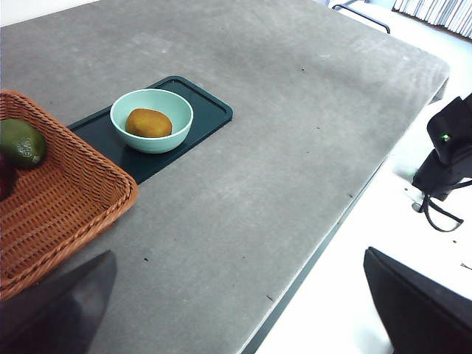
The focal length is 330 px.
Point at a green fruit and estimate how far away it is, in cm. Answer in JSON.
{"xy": [19, 142], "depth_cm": 43.1}
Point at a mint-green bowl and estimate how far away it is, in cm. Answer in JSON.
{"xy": [151, 120], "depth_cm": 51.0}
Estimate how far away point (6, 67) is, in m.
0.623
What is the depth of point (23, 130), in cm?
44.1
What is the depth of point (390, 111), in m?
0.696
